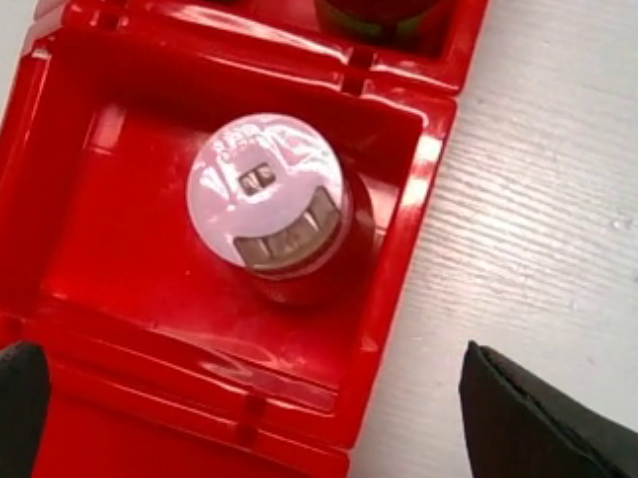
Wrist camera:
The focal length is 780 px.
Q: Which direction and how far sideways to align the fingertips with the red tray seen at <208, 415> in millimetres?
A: 19 millimeters to the left
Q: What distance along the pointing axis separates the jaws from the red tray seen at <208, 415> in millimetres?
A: 45 millimeters
